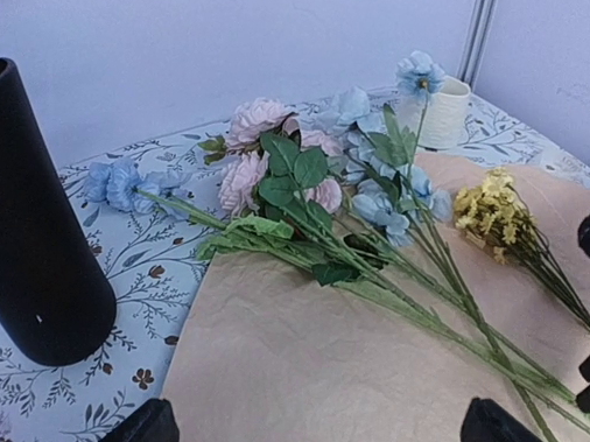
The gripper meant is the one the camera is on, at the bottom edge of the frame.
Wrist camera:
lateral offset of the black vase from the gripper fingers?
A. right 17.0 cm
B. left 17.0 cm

B.

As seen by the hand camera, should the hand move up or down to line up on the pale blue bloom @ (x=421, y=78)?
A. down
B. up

B.

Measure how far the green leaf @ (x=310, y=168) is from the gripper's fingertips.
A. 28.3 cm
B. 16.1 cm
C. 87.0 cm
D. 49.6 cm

A.

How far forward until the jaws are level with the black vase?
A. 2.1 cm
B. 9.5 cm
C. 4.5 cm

B.

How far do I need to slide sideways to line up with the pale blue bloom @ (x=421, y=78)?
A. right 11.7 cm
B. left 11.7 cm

A.

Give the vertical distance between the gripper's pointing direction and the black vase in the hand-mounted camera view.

up 0.2 cm

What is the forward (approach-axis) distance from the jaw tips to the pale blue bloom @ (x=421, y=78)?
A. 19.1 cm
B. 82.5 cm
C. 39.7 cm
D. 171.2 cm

C.

